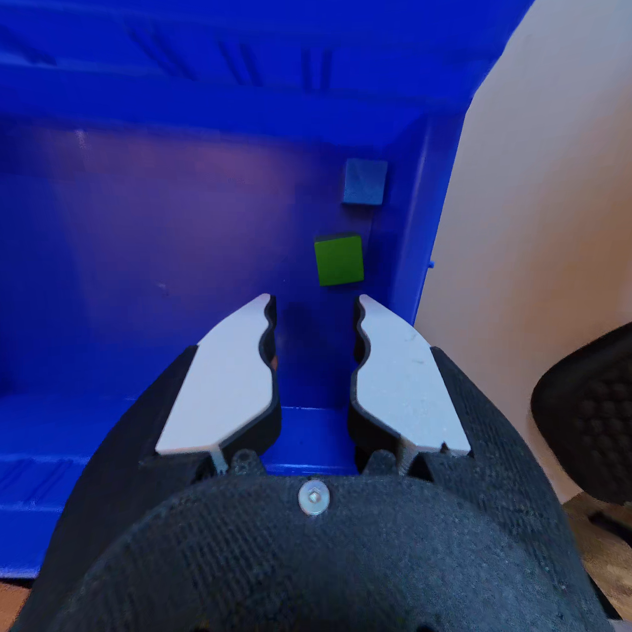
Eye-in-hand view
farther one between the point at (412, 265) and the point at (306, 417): point at (306, 417)
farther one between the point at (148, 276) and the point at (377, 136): point at (148, 276)
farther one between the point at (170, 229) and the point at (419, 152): point at (170, 229)
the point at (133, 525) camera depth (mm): 46
